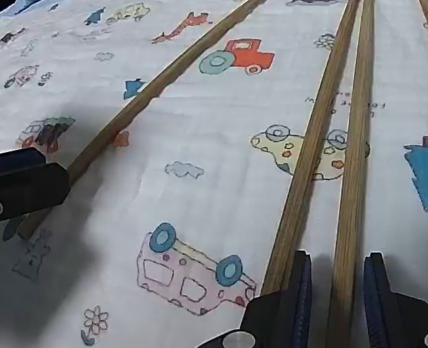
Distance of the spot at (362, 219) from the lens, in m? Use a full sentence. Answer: The spot at (362, 219) lies at roughly 0.134 meters from the camera.
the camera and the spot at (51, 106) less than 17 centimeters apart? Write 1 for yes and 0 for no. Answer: 0
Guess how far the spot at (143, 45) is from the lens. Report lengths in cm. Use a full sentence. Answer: The camera sees the spot at (143, 45) at a depth of 27.9 centimeters.
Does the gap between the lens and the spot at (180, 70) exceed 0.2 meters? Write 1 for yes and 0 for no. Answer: 1
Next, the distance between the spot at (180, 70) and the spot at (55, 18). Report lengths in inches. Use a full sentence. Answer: The straight-line distance between the spot at (180, 70) and the spot at (55, 18) is 10.1 inches.
